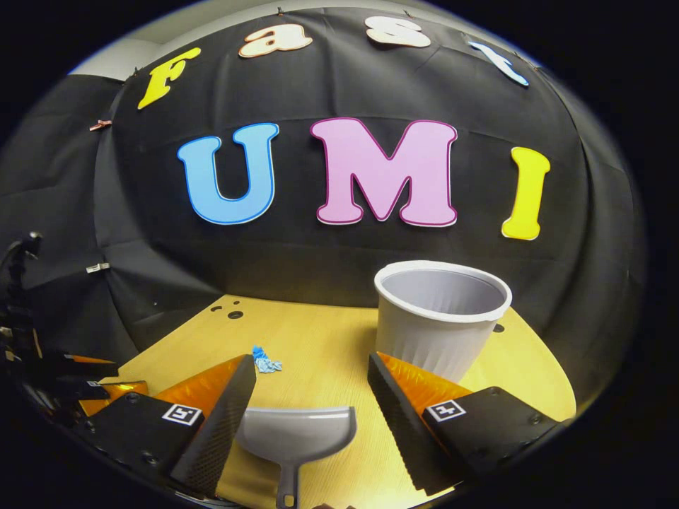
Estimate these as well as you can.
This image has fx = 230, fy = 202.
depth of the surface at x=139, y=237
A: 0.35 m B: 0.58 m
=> B
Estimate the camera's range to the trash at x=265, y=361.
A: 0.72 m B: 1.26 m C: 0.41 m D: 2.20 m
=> C
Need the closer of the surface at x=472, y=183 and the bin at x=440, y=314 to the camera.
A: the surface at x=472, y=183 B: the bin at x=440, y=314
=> B
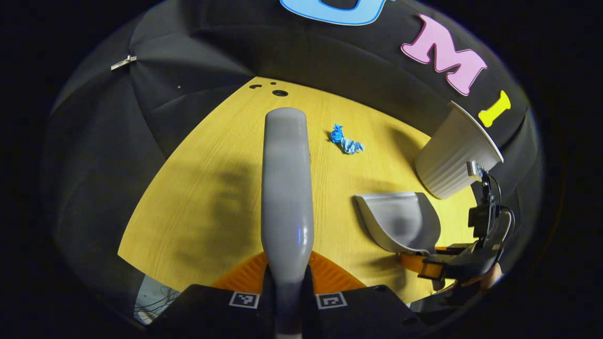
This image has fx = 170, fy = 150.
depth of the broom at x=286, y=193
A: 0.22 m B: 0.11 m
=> B
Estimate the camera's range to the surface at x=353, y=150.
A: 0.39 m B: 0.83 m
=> A
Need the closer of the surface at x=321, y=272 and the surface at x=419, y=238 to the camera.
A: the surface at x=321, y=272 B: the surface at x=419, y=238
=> A
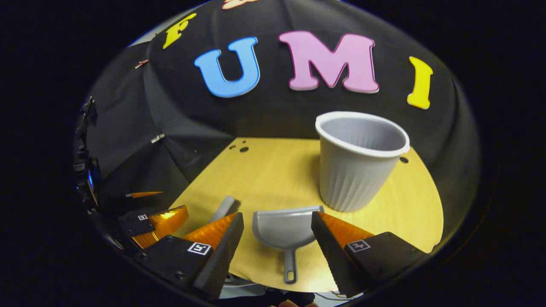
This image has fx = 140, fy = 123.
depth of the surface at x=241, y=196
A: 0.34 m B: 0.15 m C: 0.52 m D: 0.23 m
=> C
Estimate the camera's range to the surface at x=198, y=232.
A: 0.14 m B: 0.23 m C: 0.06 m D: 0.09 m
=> D
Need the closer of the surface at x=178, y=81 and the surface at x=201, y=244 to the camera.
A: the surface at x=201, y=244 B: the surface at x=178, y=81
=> A
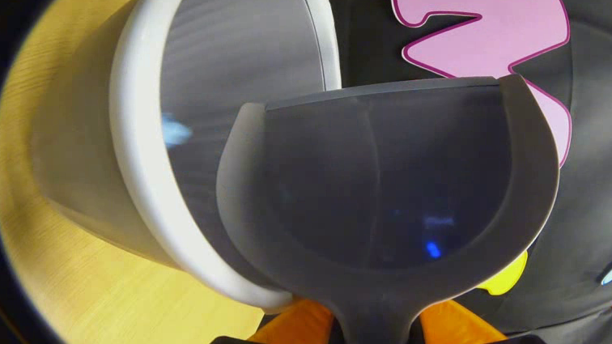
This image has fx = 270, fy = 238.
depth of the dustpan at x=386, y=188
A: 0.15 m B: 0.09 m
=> A
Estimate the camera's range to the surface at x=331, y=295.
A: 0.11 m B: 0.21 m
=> A
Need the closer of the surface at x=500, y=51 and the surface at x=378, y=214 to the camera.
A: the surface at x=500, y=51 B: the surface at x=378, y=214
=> B
